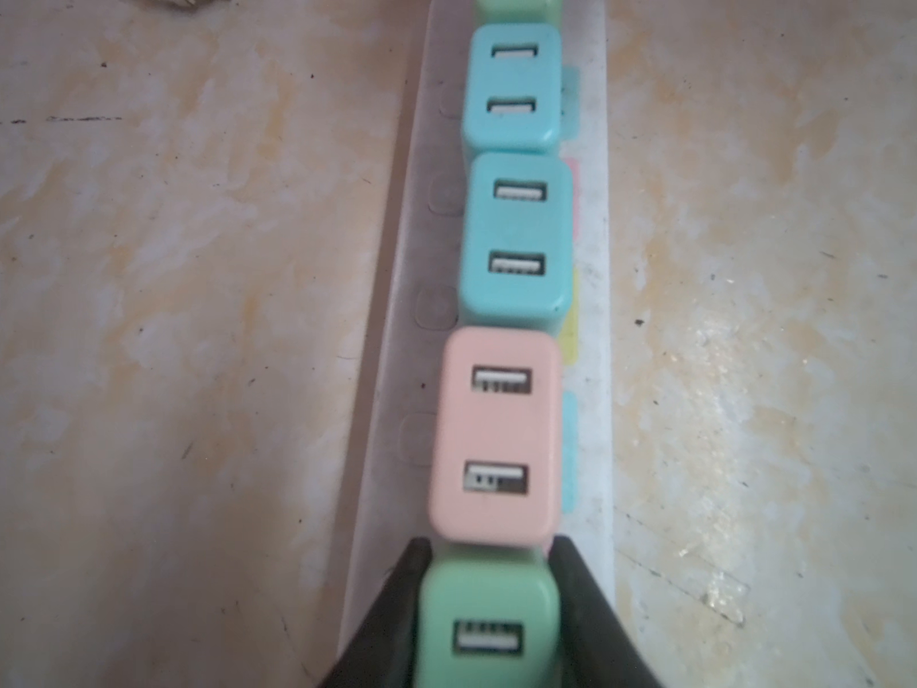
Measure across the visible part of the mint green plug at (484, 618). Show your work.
Actual size ≈ 2.5 cm
Edge pixels: (418, 616), (559, 621)
Apparent size = √((559 - 418)² + (621 - 616)²) = 141 px
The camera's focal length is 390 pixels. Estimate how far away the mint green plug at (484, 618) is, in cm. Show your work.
Distance from the camera = focal length × actual size / apparent size = 390 × 2.5 / 141 = 6.9 cm
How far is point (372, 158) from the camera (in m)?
0.19
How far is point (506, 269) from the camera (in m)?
0.09
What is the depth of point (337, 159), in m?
0.19
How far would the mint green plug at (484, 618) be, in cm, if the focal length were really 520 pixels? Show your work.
Distance from the camera = focal length × actual size / apparent size = 520 × 2.5 / 141 = 9.2 cm
